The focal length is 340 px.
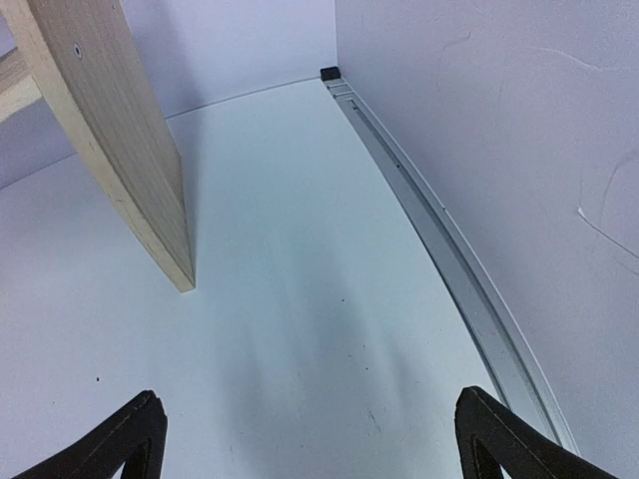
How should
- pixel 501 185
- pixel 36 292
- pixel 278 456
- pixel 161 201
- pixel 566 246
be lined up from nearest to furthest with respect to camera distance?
1. pixel 566 246
2. pixel 278 456
3. pixel 501 185
4. pixel 161 201
5. pixel 36 292

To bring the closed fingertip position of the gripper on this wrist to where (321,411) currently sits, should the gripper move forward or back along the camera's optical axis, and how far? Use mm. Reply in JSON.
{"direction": "forward", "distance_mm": 125}

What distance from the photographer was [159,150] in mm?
294

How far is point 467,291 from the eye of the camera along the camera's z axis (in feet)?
0.864

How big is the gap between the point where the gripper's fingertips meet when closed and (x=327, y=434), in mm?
141

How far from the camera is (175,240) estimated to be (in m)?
0.269

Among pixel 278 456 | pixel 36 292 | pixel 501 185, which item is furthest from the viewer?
pixel 36 292

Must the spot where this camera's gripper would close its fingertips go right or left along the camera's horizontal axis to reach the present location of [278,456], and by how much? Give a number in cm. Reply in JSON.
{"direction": "left", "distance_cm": 2.3}

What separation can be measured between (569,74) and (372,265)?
209 millimetres

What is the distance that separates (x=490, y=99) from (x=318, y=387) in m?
0.243

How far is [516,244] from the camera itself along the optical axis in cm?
22.9

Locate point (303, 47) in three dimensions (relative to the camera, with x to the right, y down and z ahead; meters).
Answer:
(-0.015, -0.298, 0.473)

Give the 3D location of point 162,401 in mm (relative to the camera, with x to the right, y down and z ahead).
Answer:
(-116, 125, 228)

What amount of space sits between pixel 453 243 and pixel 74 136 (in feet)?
0.985

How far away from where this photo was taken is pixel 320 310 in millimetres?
266

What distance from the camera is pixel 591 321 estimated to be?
165 millimetres

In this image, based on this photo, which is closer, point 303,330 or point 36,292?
point 303,330

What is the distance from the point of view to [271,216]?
0.329 meters

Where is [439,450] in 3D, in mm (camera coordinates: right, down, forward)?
(87, 143, 193)

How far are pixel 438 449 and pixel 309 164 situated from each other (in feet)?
0.984

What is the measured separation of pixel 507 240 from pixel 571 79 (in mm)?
135

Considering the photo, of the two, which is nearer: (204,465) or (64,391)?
(204,465)

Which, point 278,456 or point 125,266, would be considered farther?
point 125,266

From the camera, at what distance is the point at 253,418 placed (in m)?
0.219

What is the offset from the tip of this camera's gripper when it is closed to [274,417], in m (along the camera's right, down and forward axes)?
(-0.026, 0.072, 0.125)

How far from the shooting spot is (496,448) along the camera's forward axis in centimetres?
6.7

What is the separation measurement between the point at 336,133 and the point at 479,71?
0.207 m
